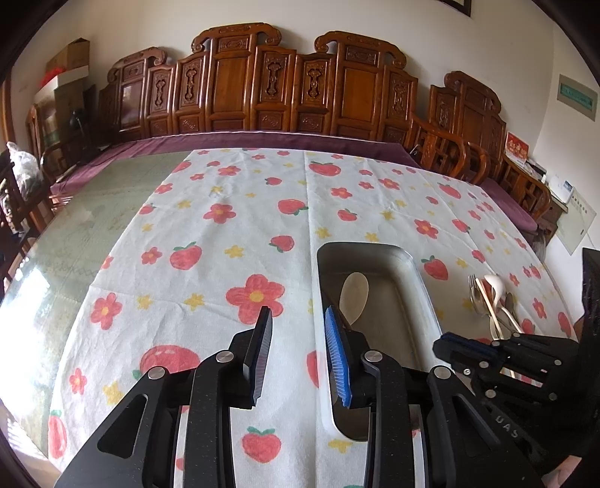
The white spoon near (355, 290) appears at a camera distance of 10 inches.
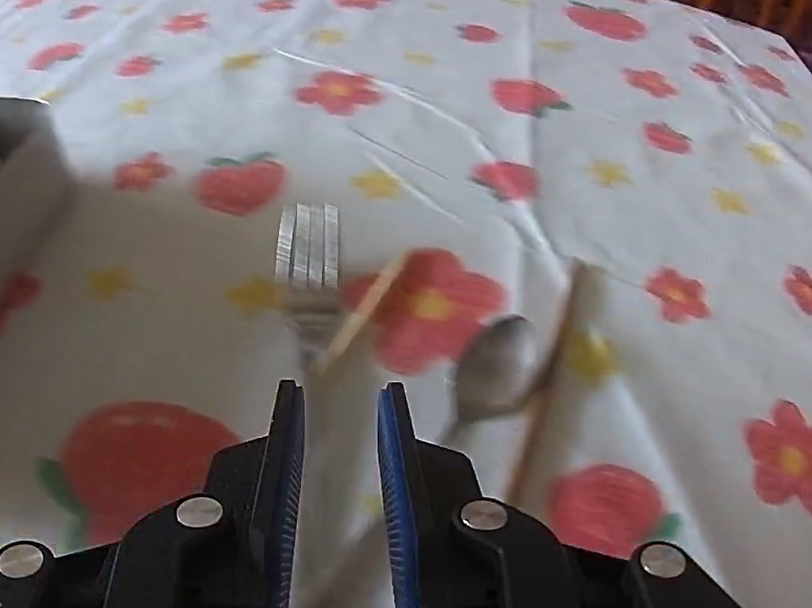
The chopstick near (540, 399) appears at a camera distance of 8 inches.
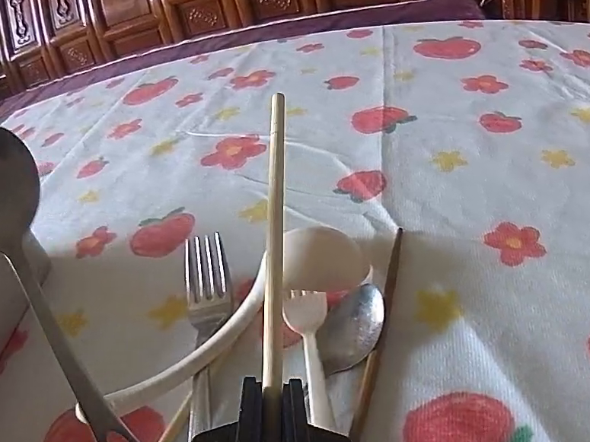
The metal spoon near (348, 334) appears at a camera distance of 8 inches.
